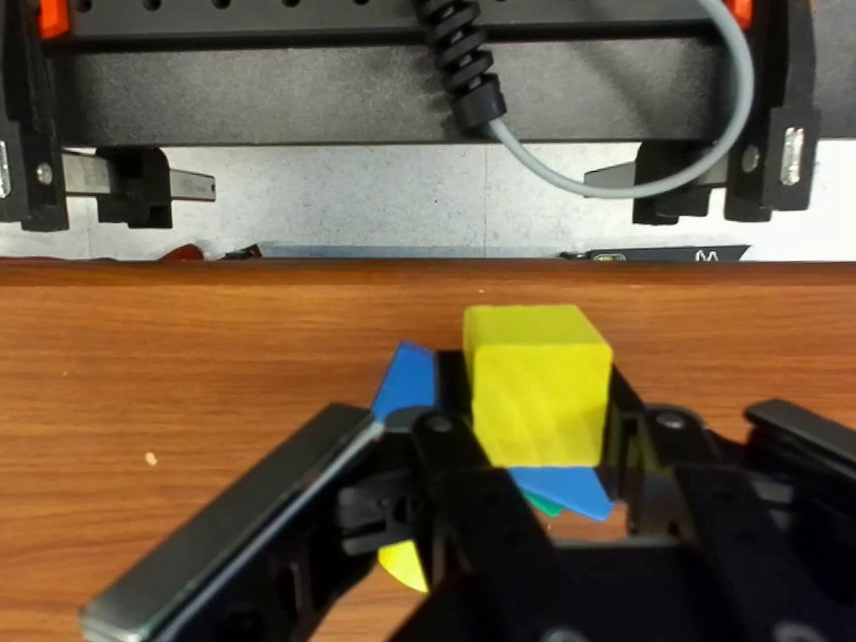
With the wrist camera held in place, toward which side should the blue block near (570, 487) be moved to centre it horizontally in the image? Left.
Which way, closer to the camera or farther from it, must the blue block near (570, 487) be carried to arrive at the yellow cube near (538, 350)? Closer.
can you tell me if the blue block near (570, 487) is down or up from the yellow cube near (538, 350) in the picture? Down.
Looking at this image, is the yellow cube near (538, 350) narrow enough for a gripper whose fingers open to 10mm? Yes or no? No.
